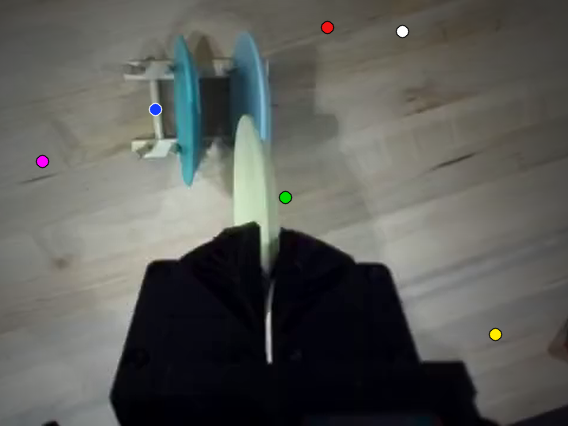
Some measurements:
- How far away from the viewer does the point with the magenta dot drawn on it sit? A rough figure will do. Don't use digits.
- Thirty-nine centimetres.
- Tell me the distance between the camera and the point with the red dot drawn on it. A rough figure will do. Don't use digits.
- Forty centimetres.
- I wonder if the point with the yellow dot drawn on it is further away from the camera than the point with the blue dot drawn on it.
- Yes.
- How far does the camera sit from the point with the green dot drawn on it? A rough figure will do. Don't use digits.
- Forty-three centimetres.
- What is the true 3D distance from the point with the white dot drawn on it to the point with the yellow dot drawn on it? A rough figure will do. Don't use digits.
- Thirty-five centimetres.
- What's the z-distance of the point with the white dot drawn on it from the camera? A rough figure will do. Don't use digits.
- Forty-one centimetres.
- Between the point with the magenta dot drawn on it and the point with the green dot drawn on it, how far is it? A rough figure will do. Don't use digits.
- Twenty-three centimetres.
